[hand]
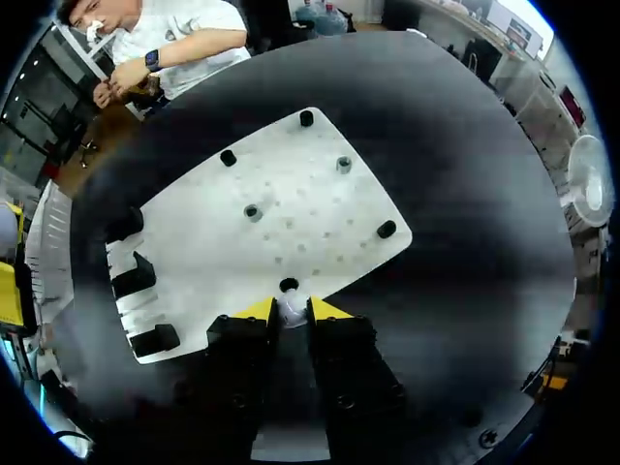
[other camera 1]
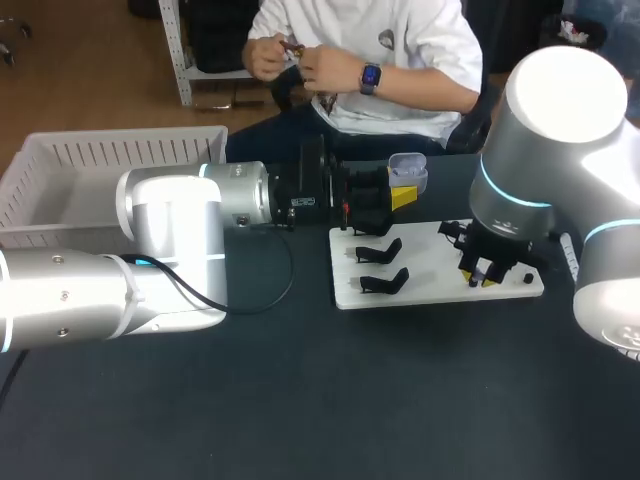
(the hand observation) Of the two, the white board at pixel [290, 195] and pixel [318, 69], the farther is pixel [318, 69].
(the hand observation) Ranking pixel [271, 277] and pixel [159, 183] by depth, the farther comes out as pixel [159, 183].
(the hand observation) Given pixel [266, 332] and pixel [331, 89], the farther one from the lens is pixel [331, 89].
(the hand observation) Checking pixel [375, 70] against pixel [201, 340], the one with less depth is pixel [201, 340].
